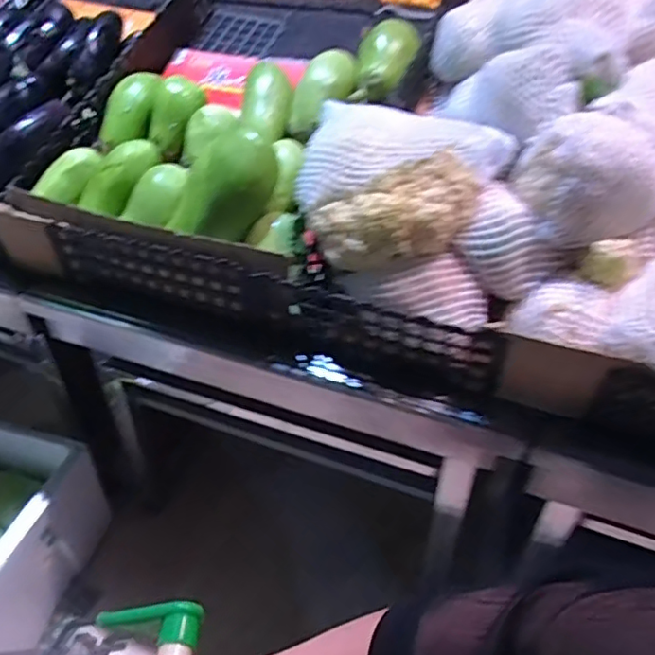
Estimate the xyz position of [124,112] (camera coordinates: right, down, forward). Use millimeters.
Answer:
(-392, -416, 1104)

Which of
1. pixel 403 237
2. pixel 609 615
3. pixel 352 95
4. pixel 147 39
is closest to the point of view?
pixel 609 615

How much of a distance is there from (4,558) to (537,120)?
1251 millimetres

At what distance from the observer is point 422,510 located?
1.385m

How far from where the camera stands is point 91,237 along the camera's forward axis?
930 millimetres

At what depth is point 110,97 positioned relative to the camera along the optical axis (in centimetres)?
112.2

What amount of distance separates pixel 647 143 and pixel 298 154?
1.688ft

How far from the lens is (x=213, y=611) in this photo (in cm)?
144.7

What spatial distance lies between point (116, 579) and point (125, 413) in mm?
443

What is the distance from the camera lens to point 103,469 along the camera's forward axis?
1387mm

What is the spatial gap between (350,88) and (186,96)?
315 mm

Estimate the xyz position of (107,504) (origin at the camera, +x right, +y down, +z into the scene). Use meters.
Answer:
(-0.547, 0.441, 1.420)

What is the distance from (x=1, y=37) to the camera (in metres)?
1.266

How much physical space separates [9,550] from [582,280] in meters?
1.182

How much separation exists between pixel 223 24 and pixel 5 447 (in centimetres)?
111.4

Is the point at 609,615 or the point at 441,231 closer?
the point at 609,615

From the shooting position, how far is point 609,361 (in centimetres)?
70.9

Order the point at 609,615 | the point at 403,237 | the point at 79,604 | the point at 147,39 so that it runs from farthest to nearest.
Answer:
the point at 79,604
the point at 147,39
the point at 403,237
the point at 609,615

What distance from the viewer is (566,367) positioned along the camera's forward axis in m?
0.745

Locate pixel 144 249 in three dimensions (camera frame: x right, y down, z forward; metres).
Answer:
(-0.287, -0.122, 0.895)

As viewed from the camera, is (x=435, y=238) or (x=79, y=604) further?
(x=79, y=604)

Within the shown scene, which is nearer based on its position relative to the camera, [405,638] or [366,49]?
[366,49]

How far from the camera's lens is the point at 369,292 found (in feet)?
2.644
